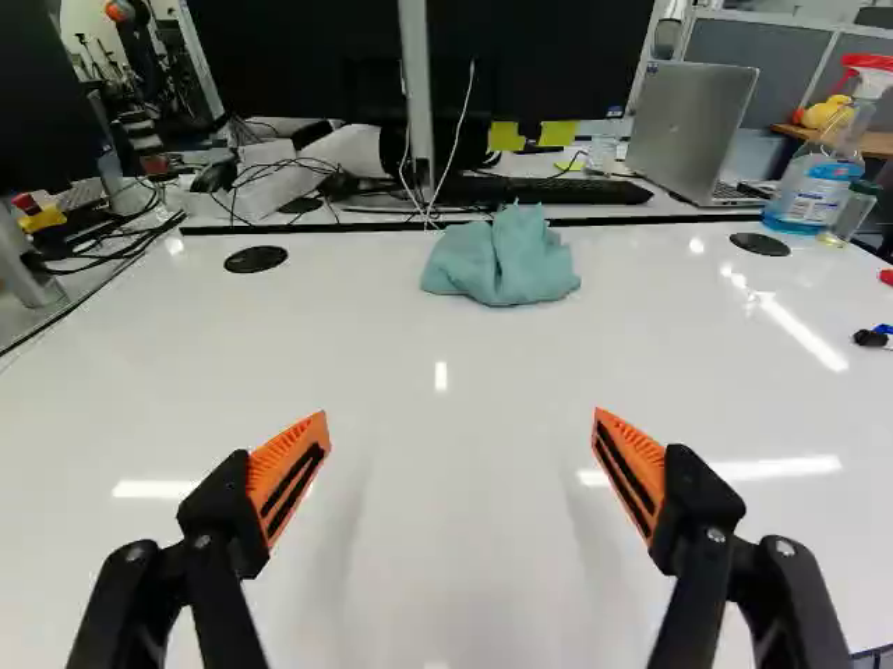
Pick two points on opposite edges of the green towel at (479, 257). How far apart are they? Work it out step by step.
Physical size: about 21.4 cm
Endpoints: (425, 263), (569, 249)
Size in the image = sqrt((569 - 425)^2 + (263 - 249)^2) = 145 px
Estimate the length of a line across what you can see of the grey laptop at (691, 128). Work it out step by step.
Physical size: about 25.3 cm
Endpoints: (690, 202), (693, 63)
Size in the image = sqrt((693 - 690)^2 + (202 - 63)^2) = 139 px
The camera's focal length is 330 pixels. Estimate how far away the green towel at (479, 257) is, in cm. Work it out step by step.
Distance from the camera = focal length * physical size / size in the image = 330 * 21.4 / 145 = 48.7 cm
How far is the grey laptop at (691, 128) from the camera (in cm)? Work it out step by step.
Distance from the camera = focal length * physical size / size in the image = 330 * 25.3 / 139 = 60.1 cm
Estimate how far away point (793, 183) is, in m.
0.557
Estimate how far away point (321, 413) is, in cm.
17.7
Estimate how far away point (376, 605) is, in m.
0.189
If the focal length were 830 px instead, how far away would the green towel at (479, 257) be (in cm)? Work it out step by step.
Distance from the camera = focal length * physical size / size in the image = 830 * 21.4 / 145 = 122.5 cm
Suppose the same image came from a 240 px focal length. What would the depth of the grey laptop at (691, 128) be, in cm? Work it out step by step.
Distance from the camera = focal length * physical size / size in the image = 240 * 25.3 / 139 = 43.7 cm
